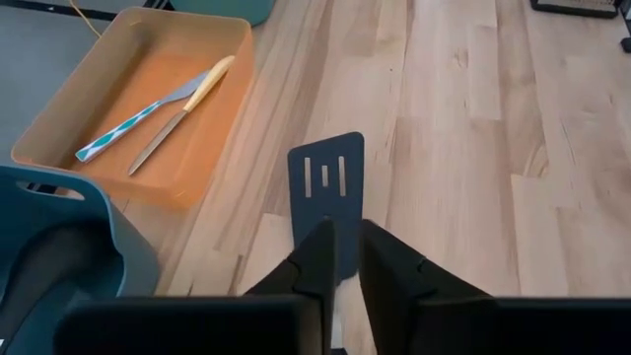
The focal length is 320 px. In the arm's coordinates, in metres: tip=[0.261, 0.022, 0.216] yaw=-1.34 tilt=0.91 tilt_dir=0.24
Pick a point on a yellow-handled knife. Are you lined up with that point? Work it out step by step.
Yellow-handled knife: pixel (198, 98)
Going straight down, the gripper lands at: (334, 326)
Gap right in the picture ≈ -0.173 m
Gap up in the picture ≈ 0.276 m
Picture right, in the arm's axes = (cos(yaw), sin(yaw)) = (cos(-1.34), sin(-1.34)) = (0.229, -0.973)
Picture up, in the arm's axes = (-sin(yaw), cos(yaw)) = (0.973, 0.229)
Move = gap right · picture right + gap up · picture up = -0.173 · (0.229, -0.973) + 0.276 · (0.973, 0.229) = (0.229, 0.232) m
Goal = tip + move = (0.261, 0.022) + (0.229, 0.232) = (0.490, 0.254) m
Length of the move = √(0.229² + 0.232²) = 0.326 m
Lined up (within 0.02 m)? 0.326 ≥ 0.02, so no
